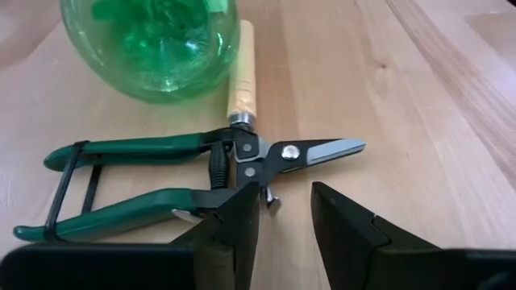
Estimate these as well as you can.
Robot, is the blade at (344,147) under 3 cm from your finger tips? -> no
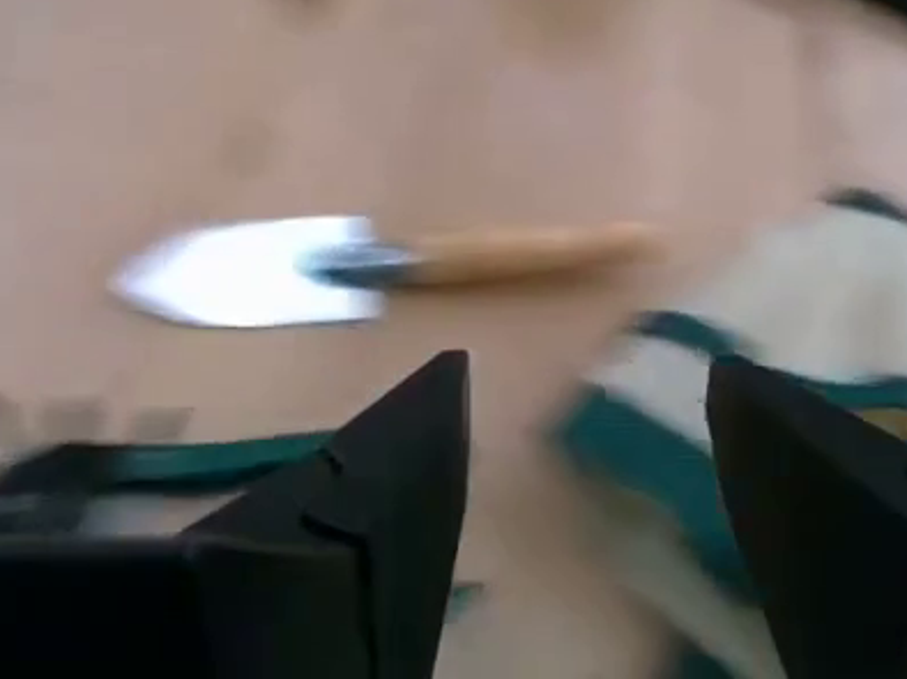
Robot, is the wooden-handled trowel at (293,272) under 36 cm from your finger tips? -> yes
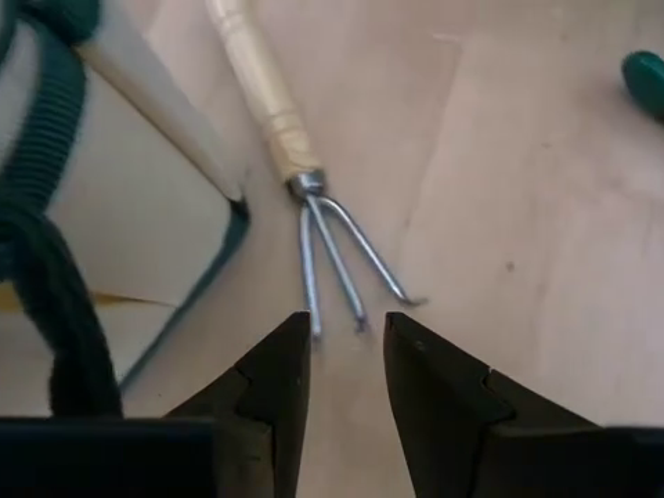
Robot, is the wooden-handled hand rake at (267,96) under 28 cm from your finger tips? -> yes
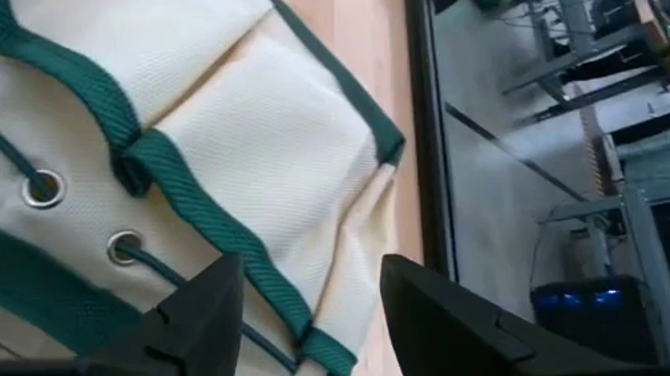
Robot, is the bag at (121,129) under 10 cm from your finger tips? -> yes
